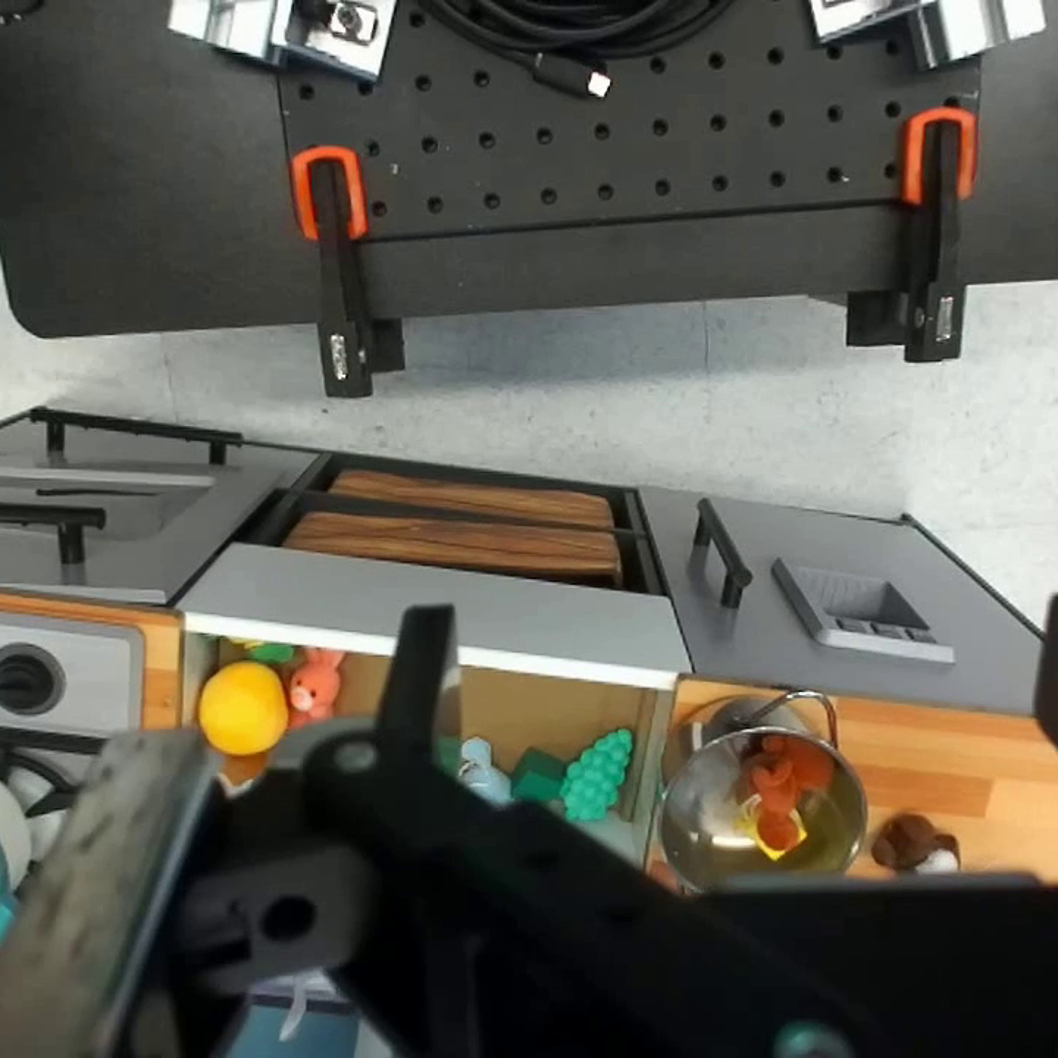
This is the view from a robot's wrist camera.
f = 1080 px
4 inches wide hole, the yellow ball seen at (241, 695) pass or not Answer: Yes.
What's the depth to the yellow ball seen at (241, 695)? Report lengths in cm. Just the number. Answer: 72.4
